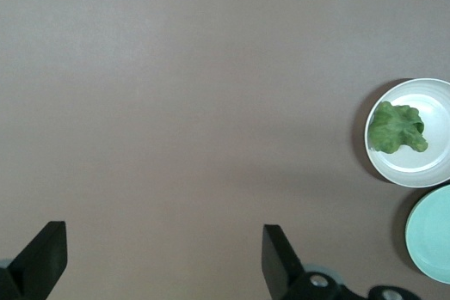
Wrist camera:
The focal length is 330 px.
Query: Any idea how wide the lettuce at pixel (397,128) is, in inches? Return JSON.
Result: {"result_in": 3.7}
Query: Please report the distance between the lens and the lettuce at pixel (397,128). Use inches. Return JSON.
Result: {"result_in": 23.0}
